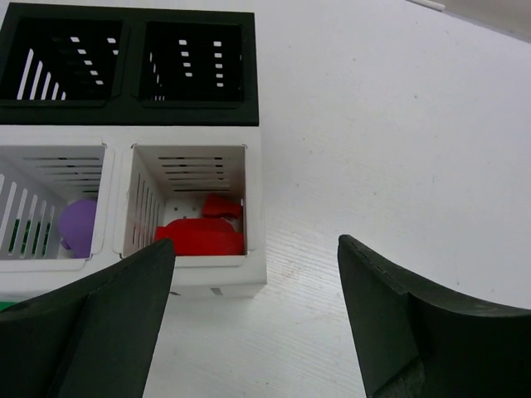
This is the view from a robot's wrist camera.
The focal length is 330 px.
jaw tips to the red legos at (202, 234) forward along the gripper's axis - 5.5 cm
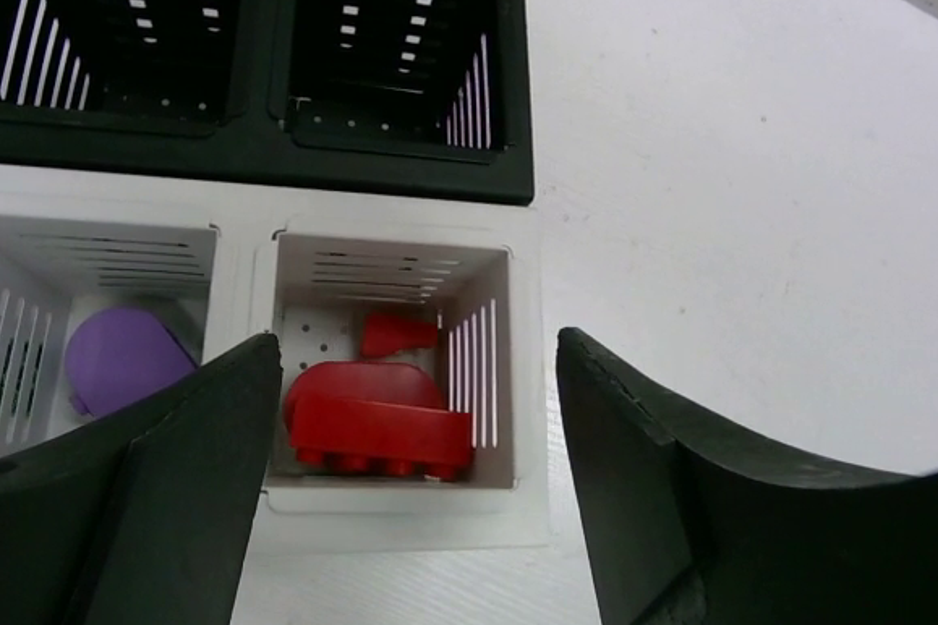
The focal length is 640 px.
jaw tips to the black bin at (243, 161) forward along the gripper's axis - 7.2 cm
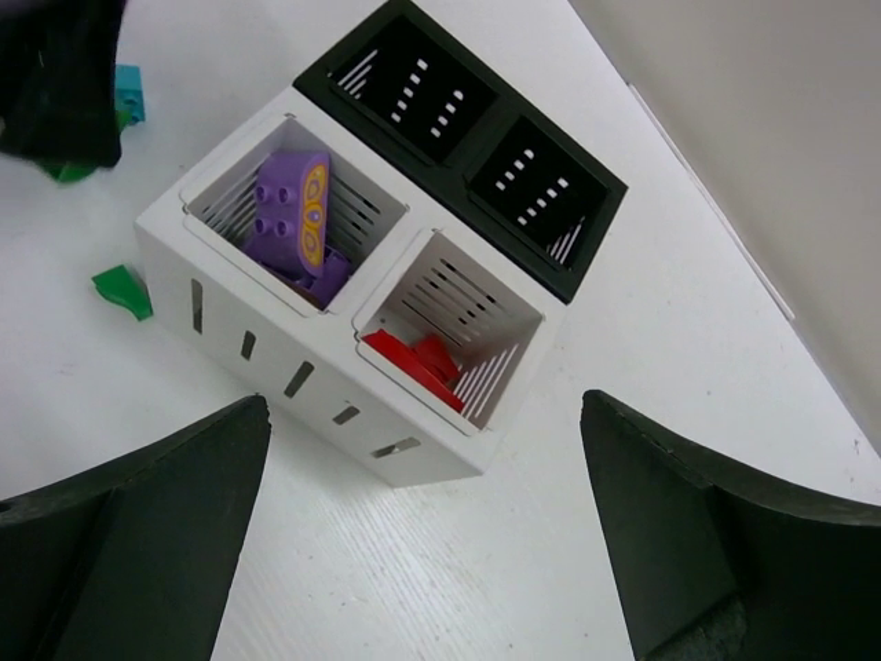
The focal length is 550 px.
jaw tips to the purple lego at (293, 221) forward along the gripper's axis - 13.2 cm
